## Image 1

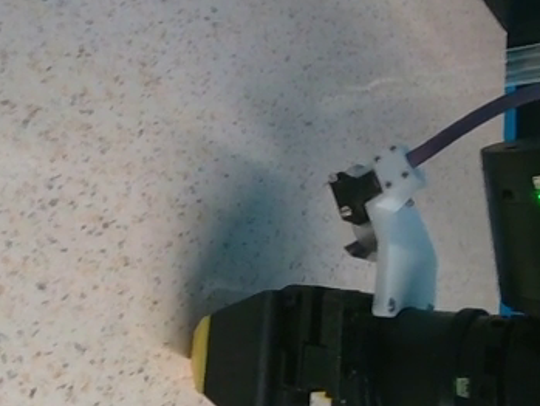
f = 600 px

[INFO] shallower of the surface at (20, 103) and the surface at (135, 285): surface at (20, 103)
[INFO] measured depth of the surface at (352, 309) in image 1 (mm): 255
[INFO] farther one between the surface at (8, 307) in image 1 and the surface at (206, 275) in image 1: surface at (206, 275) in image 1
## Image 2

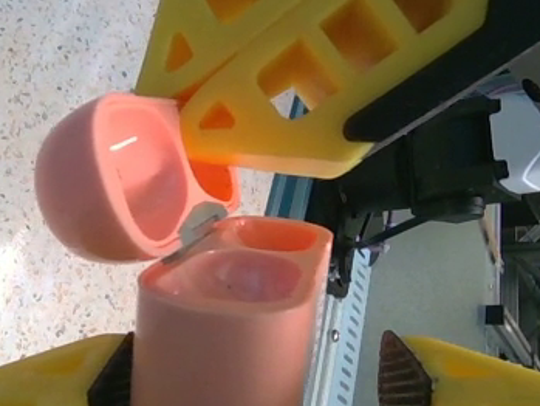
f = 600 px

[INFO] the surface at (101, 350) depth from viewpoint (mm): 82
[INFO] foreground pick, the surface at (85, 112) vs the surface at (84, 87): surface at (85, 112)
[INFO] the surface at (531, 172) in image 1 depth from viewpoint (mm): 204
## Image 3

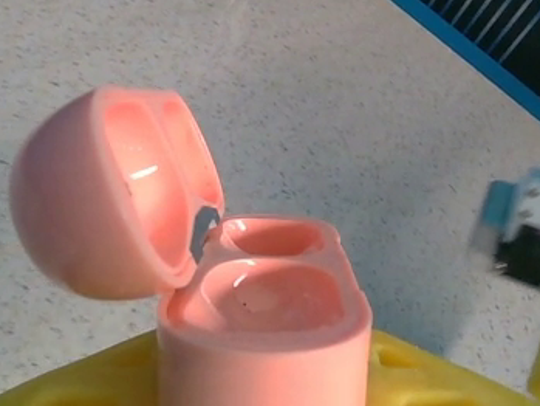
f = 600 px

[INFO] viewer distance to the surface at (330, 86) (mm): 533
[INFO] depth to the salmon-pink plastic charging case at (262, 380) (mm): 53
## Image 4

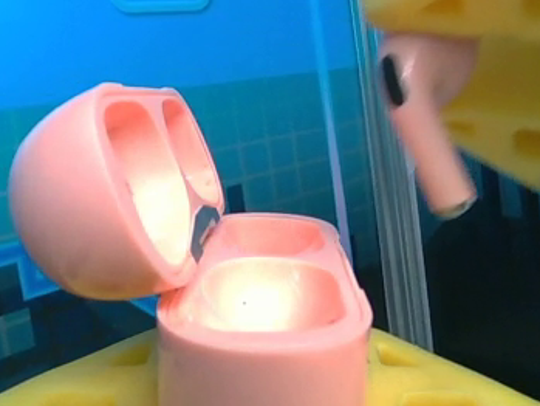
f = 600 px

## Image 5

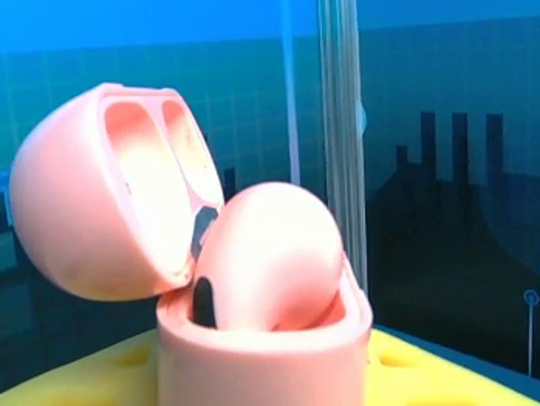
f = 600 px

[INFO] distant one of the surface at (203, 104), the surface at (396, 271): surface at (396, 271)
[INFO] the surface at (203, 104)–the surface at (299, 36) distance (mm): 178
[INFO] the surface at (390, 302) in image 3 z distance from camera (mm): 406
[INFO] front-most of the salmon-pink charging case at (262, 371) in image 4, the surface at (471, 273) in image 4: salmon-pink charging case at (262, 371) in image 4
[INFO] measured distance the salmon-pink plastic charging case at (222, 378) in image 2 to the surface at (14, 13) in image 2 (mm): 259
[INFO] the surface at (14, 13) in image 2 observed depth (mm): 273
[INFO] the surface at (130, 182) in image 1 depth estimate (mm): 291
